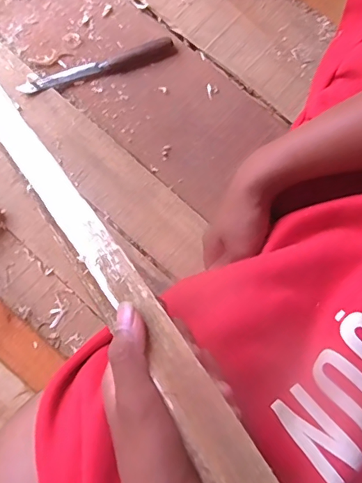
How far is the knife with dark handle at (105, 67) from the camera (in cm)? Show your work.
Edge pixels: (22, 93), (173, 44)
Real span ≈ 22.5 cm
Apparent span = √((173 - 22)² + (93 - 44)²) = 159 px
Focal length ≈ 470 px
Depth = focal length · real span / apparent span = 470 · 22.5 / 159 = 66.5 cm
